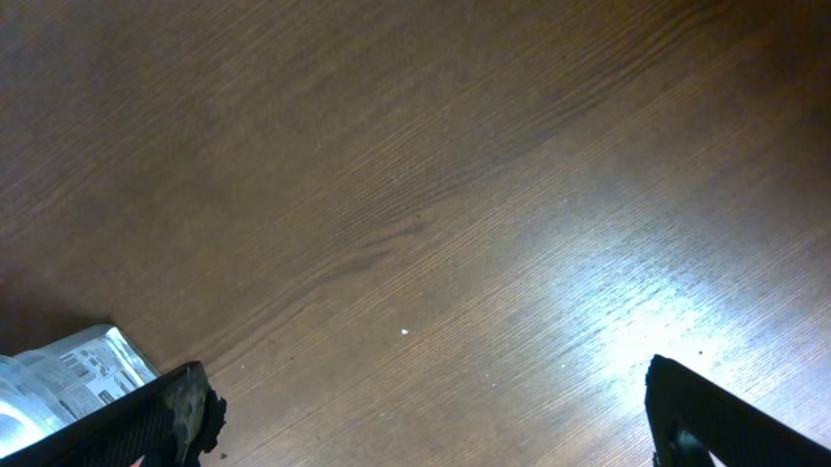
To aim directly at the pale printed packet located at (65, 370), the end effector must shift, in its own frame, down.
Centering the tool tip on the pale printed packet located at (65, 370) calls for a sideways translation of 21.6 cm left.
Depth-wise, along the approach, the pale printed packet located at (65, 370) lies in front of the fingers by 12.7 cm.
